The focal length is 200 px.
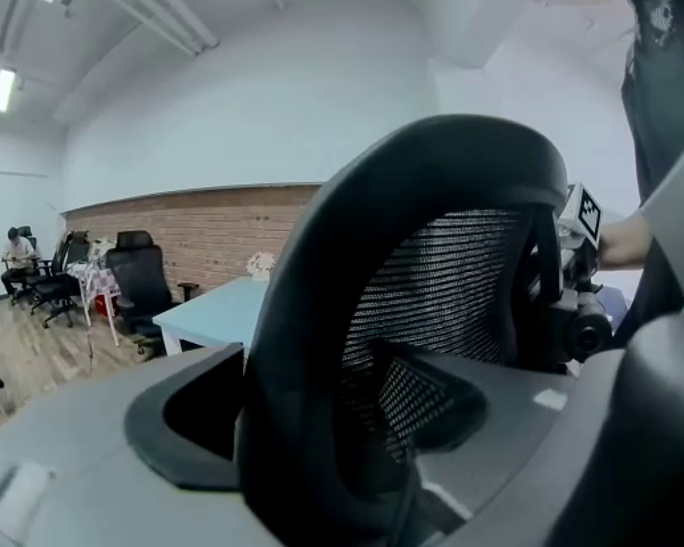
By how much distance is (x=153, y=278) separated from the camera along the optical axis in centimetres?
135.6

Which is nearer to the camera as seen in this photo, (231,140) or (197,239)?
(231,140)

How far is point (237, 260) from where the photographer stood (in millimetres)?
1441

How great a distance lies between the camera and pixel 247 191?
1310 mm

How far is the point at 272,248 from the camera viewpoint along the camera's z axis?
4.584 ft

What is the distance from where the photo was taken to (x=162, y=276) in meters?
1.450

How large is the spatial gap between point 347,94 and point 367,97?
13.0 cm

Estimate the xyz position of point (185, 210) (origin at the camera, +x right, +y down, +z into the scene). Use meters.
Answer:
(-1.356, -0.528, 1.376)

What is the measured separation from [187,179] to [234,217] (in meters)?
0.499

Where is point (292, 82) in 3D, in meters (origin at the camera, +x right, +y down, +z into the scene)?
(-0.299, -1.292, 0.983)

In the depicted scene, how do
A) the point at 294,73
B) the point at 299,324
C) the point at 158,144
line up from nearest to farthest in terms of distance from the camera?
the point at 299,324
the point at 294,73
the point at 158,144

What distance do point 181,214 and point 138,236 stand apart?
47.8cm

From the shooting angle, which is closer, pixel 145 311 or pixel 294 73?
pixel 294 73

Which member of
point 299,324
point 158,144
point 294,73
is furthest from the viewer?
point 158,144

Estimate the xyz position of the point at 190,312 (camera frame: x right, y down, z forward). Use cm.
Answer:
(-70.1, 20.3, 78.8)

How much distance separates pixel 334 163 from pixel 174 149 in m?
1.372

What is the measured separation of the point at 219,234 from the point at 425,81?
1.878 m

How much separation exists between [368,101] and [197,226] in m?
1.625

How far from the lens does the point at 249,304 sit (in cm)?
96.6

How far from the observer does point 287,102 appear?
1023 mm

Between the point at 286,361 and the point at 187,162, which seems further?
the point at 187,162

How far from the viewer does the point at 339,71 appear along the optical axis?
3.122 feet

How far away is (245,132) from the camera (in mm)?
1082
